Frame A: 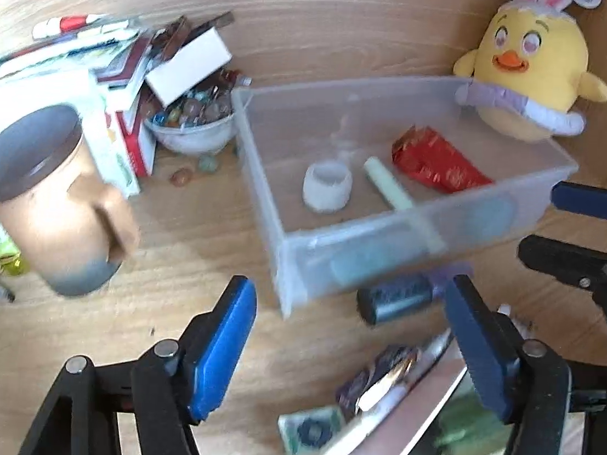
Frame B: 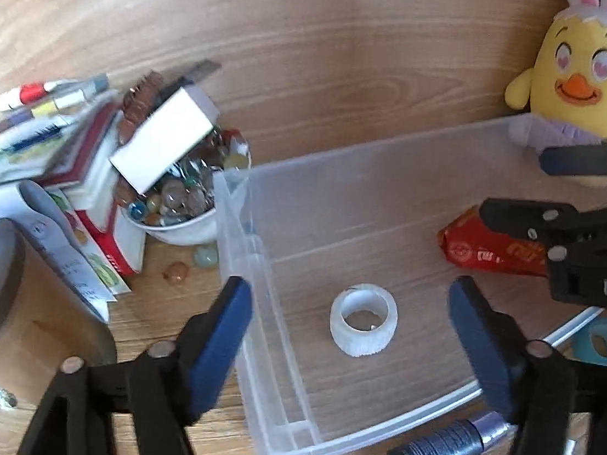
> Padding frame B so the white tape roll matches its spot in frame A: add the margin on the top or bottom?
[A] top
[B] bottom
B
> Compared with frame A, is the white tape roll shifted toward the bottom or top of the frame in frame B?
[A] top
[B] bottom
B
